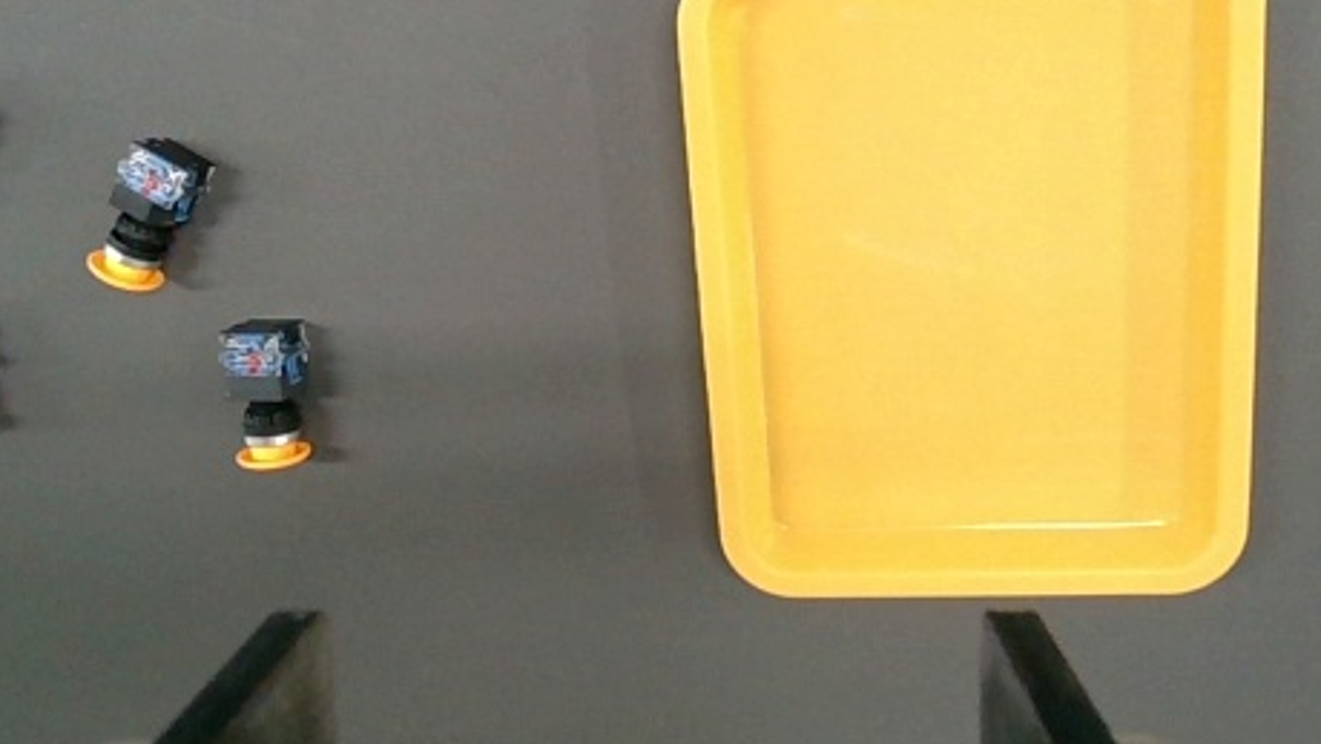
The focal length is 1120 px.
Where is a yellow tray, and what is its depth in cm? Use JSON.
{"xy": [974, 259], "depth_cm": 56.1}
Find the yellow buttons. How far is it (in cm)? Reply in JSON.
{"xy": [150, 214], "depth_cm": 58.9}
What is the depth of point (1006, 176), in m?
0.549
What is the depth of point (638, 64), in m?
0.563
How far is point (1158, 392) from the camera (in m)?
0.565
